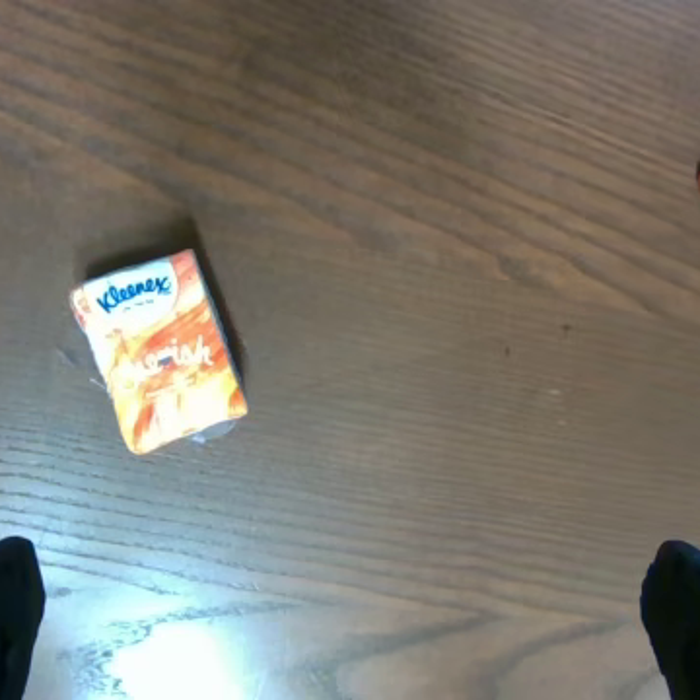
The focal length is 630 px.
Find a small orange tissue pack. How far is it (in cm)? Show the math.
Pixel: (144, 310)
Endpoints: (128, 266), (189, 437)
Apparent size = sqrt((189 - 128)^2 + (437 - 266)^2) = 182 px
Actual size: about 7.4 cm
Depth = focal length * actual size / apparent size = 630 * 7.4 / 182 = 25.6 cm
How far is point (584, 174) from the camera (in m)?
0.343
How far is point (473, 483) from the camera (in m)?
0.338
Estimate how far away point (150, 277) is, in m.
0.258
